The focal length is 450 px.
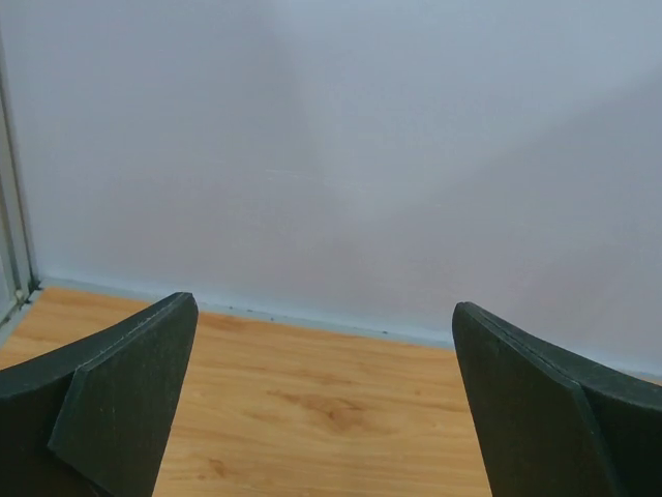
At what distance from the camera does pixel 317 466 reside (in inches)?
20.37

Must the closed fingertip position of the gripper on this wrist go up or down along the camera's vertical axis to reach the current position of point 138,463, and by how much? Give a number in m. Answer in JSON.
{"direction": "down", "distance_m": 0.032}

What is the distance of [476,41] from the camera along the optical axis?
507 millimetres

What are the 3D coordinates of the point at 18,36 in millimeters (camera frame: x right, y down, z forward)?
(-346, -233, 483)

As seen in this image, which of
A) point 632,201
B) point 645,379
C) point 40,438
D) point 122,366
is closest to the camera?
point 40,438

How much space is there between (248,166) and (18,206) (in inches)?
12.33

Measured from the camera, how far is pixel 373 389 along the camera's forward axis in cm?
63.2

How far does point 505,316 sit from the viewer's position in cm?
75.0

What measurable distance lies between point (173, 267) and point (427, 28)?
0.470 meters

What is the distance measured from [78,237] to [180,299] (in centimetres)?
58.7

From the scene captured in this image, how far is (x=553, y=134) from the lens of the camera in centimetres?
57.3

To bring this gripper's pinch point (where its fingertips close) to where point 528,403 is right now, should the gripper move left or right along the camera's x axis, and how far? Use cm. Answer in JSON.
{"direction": "right", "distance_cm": 4.5}

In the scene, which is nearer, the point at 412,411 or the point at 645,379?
the point at 412,411

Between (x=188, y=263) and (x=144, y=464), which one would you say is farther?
(x=188, y=263)

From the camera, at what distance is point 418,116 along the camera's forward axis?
1.817 ft

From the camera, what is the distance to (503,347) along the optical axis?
0.108m

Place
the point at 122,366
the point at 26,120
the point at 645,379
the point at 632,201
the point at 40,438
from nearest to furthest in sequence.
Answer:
the point at 40,438
the point at 122,366
the point at 26,120
the point at 632,201
the point at 645,379

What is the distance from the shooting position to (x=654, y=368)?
840mm

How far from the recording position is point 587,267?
0.698m

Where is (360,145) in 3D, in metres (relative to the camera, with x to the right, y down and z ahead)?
(0.037, -0.131, 0.572)

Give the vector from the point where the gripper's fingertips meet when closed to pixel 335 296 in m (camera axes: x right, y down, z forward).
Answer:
(0.010, 0.056, 0.561)

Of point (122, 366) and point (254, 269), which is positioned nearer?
point (122, 366)

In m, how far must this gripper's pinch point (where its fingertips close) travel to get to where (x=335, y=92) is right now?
0.436

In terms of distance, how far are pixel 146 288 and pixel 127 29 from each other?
367mm

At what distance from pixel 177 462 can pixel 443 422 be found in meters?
0.350

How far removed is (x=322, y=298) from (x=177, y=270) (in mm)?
227

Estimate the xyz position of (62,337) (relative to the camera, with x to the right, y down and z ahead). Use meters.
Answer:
(-0.351, 0.115, 0.572)
